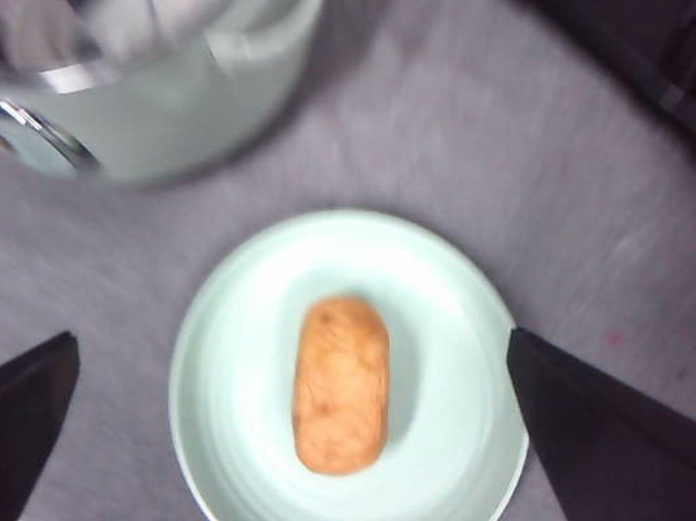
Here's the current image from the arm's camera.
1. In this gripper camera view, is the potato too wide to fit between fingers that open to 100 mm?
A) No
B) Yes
A
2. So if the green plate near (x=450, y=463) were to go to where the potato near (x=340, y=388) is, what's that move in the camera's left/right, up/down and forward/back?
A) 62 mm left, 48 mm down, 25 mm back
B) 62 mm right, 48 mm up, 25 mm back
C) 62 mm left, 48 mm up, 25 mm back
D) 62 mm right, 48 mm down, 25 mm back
C
